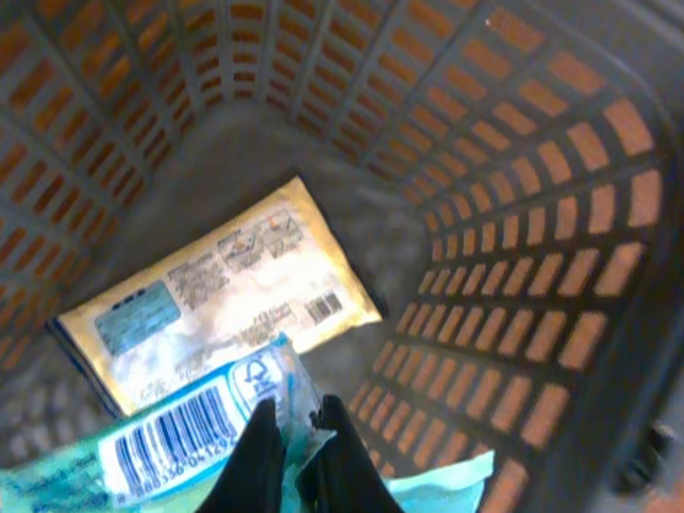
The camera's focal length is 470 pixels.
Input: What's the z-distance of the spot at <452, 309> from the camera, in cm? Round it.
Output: 32 cm
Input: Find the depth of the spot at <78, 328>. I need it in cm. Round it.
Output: 33 cm
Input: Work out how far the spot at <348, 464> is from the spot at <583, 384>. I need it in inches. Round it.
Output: 6 in
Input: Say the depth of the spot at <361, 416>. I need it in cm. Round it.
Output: 34 cm
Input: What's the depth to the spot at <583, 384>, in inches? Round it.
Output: 7 in
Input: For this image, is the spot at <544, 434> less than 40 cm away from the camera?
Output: Yes
